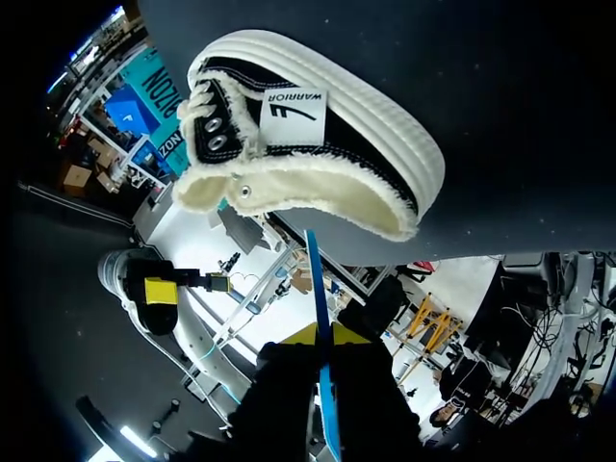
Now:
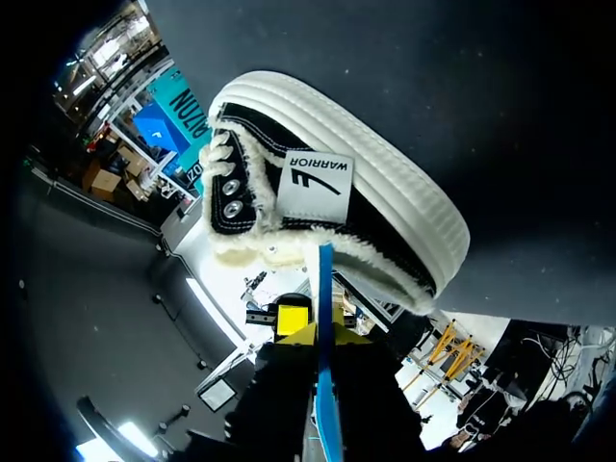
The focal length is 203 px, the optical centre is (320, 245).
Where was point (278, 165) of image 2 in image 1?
[259, 99]
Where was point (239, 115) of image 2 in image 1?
[221, 64]
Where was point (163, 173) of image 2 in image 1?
[132, 162]
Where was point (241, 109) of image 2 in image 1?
[223, 60]
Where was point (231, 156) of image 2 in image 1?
[212, 100]
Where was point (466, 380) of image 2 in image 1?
[446, 353]
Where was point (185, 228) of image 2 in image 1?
[156, 217]
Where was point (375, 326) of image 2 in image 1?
[352, 300]
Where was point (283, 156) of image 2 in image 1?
[263, 93]
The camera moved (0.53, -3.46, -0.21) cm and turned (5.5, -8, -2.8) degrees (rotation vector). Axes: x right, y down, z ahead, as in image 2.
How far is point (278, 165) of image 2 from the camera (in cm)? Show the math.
Same point in image 1: (259, 99)
Lens distortion: too large to triangulate
Depth by eye ~ 11.1 cm
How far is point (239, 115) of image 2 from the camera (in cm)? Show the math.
Same point in image 1: (221, 64)
Lens distortion: too large to triangulate
Depth by eye ~ 11.8 cm
